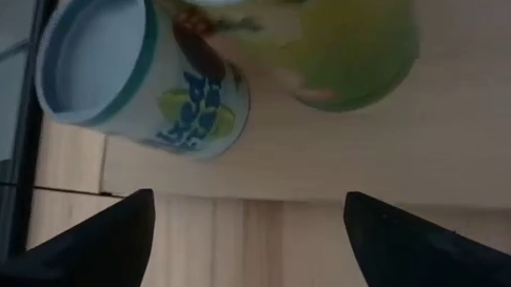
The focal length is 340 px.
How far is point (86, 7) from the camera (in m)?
0.160
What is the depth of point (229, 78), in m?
0.177
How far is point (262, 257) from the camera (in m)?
0.222
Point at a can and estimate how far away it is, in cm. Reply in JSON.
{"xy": [136, 82], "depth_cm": 12.8}
